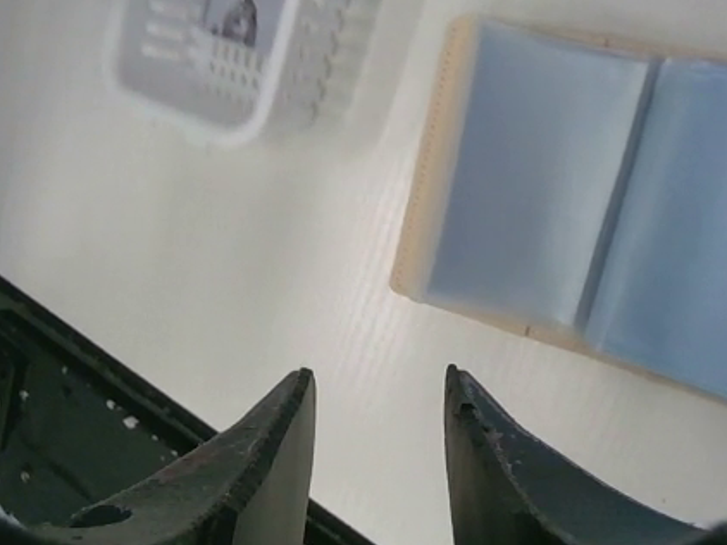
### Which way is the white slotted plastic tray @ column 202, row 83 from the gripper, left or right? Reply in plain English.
left

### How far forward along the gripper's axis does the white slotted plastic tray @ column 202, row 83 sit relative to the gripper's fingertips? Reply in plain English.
7.8 inches or so.

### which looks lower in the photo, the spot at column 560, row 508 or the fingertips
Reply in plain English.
The spot at column 560, row 508 is lower in the photo.

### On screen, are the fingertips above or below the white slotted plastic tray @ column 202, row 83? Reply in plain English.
The fingertips appear below the white slotted plastic tray @ column 202, row 83 in the shot.

